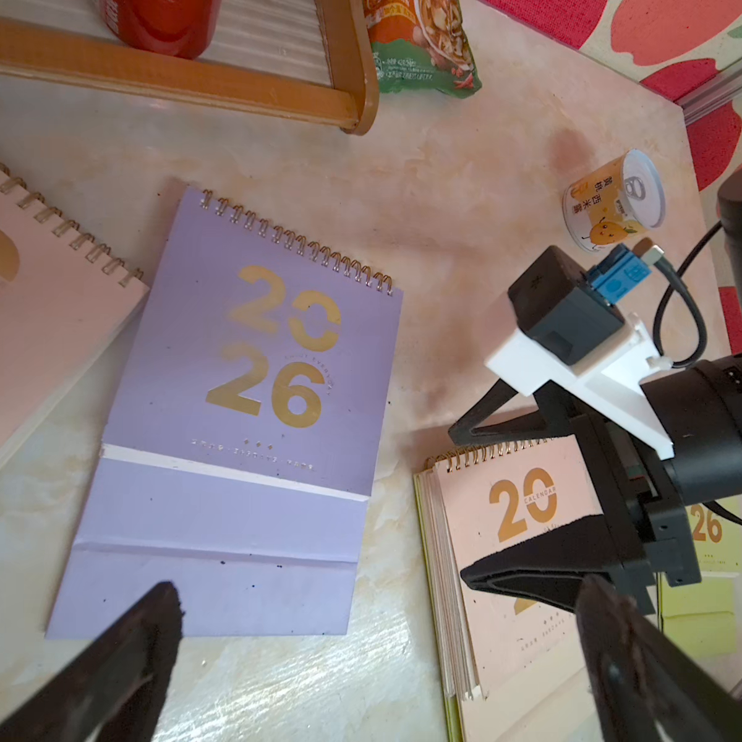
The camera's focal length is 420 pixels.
Along the tool axis, the small can near column 613, row 204 sits beyond the tool tip by 35 cm.
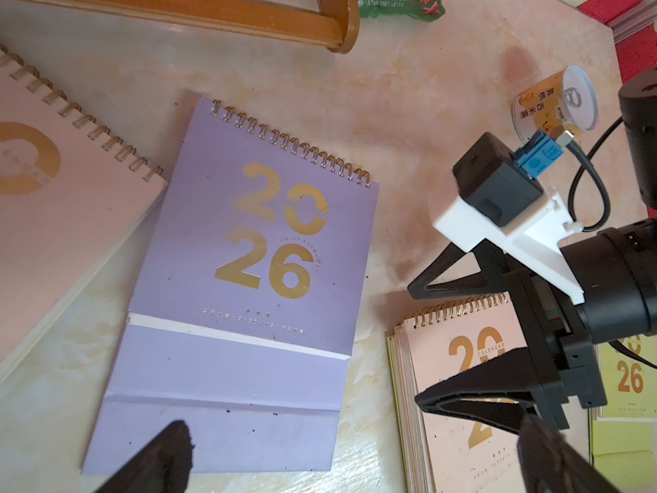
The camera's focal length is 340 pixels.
Along the tool axis, the small can near column 555, row 107 sits beyond the tool tip by 34 cm.
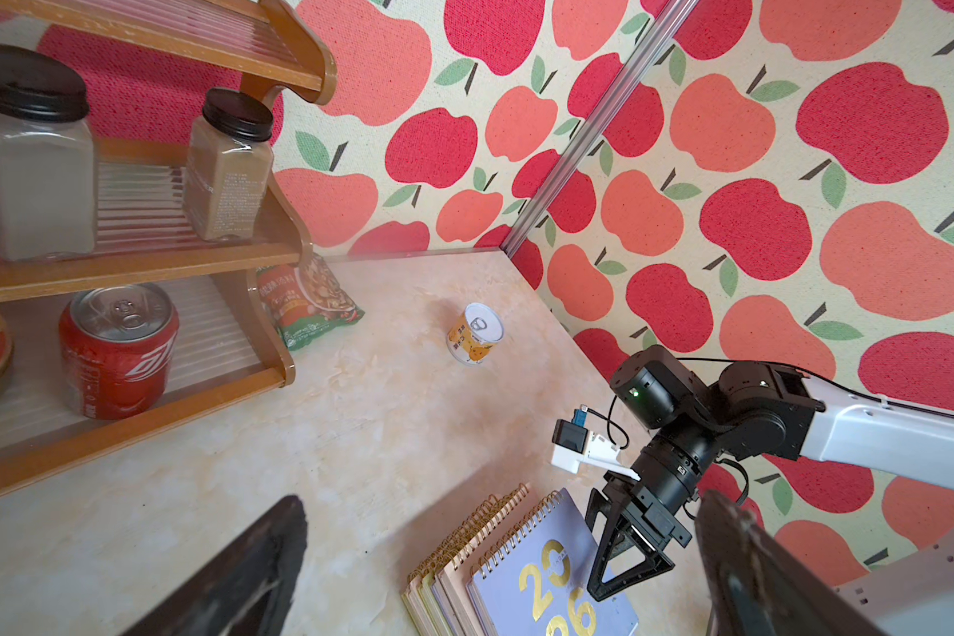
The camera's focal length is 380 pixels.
Along the tool axis, the red can near column 118, row 325 sits beyond the tool tip by 17 cm.
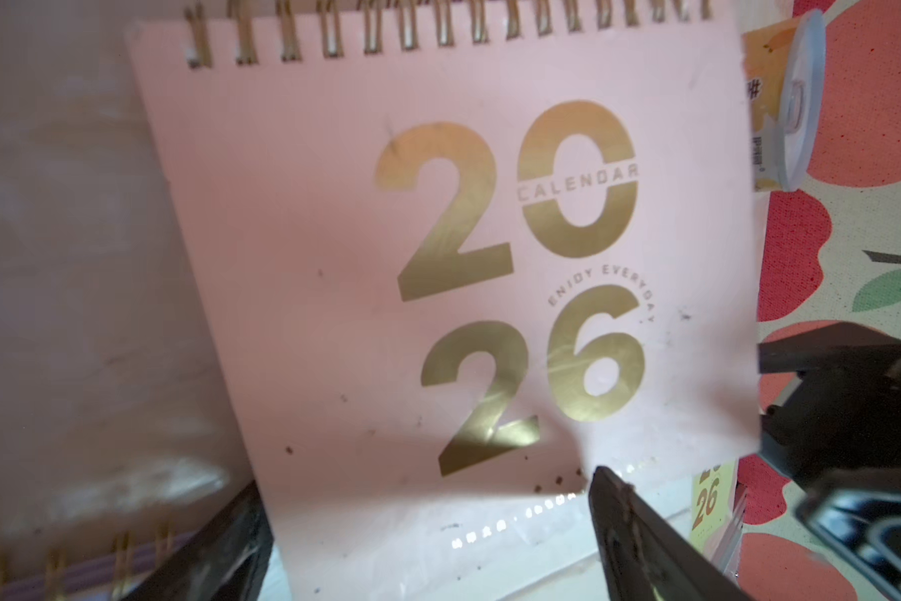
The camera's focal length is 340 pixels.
Along the tool axis, the small can near column 784, row 46 sits beyond the tool tip by 11 cm.
